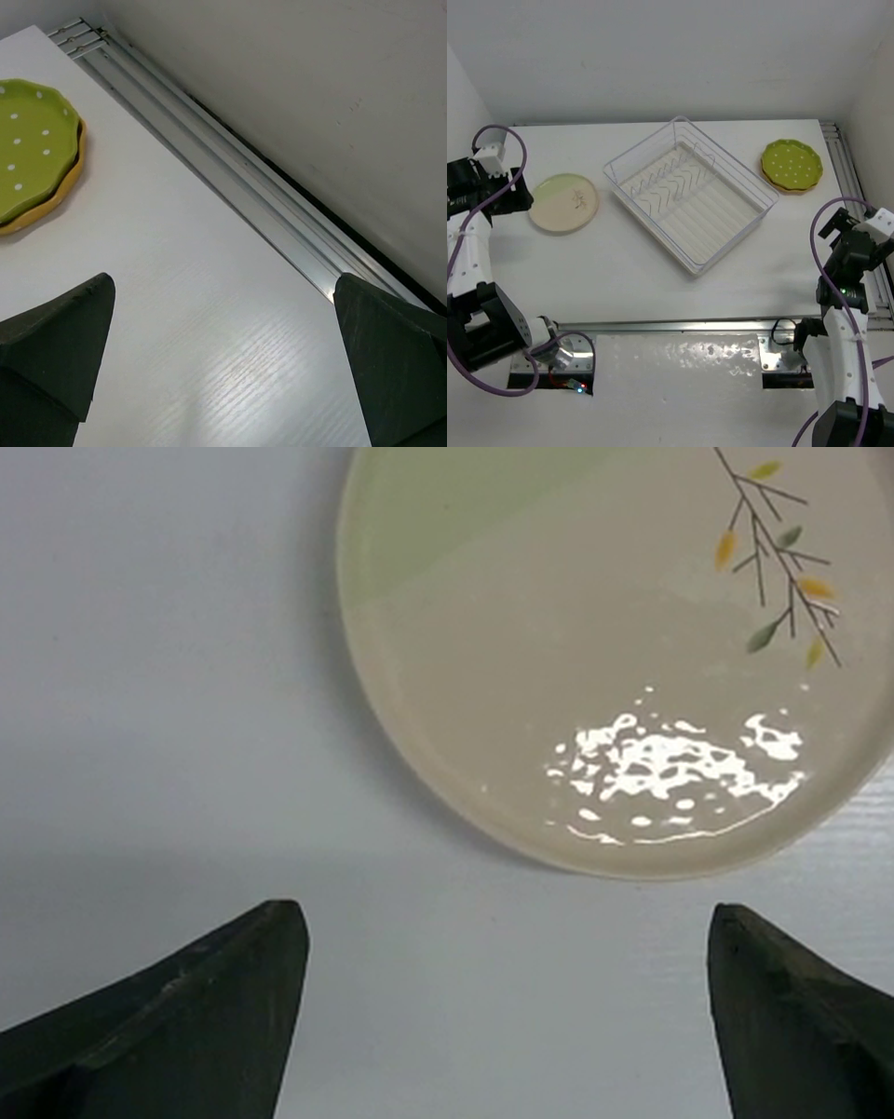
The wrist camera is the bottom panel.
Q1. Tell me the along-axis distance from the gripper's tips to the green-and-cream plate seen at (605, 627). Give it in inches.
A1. 6.5

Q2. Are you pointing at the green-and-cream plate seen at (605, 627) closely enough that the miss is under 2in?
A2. No.

